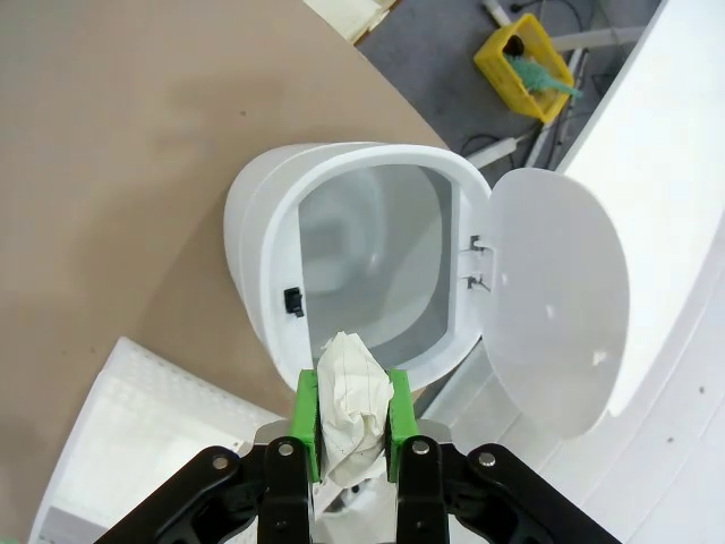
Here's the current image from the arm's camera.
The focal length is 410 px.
Which is the more faraway one, the surface at (x=432, y=47) or the white bin at (x=256, y=244)?
(A) the white bin at (x=256, y=244) (B) the surface at (x=432, y=47)
B
Quick one: depth of the surface at (x=187, y=510)?
(A) 8 cm (B) 25 cm (C) 14 cm
A
whether the surface at (x=305, y=491) is farther from the viewer than the surface at (x=143, y=40)
(A) No (B) Yes
A
What is the distance between the white bin at (x=256, y=244) and the surface at (x=247, y=331), measured point to point?
(A) 35 cm (B) 75 cm (C) 7 cm (D) 16 cm
D
How far is the surface at (x=175, y=264) from where the picture was taken?
(A) 28 cm (B) 48 cm
A
I'm trying to tell which is farther from the camera, the surface at (x=247, y=331) or the surface at (x=628, y=322).
(A) the surface at (x=628, y=322) (B) the surface at (x=247, y=331)
B
